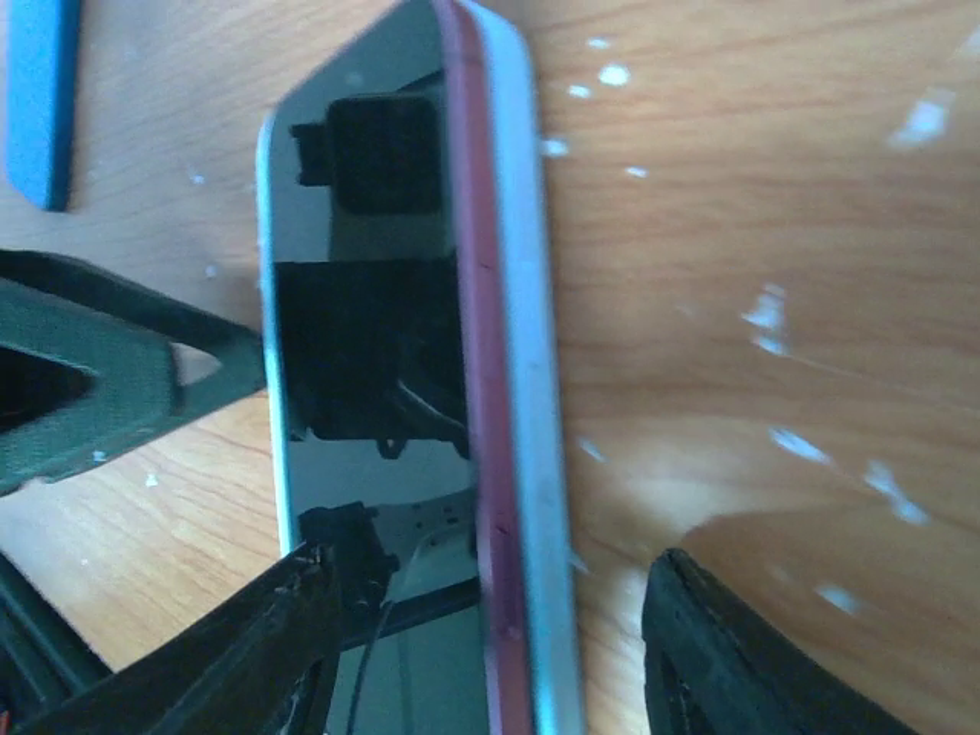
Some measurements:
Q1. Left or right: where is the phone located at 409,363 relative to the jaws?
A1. left

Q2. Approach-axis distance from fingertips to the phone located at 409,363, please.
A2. roughly 2.8 cm

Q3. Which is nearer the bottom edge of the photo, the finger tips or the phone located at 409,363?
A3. the finger tips

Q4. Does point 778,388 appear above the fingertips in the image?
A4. yes

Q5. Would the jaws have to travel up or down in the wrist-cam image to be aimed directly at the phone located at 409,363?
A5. up

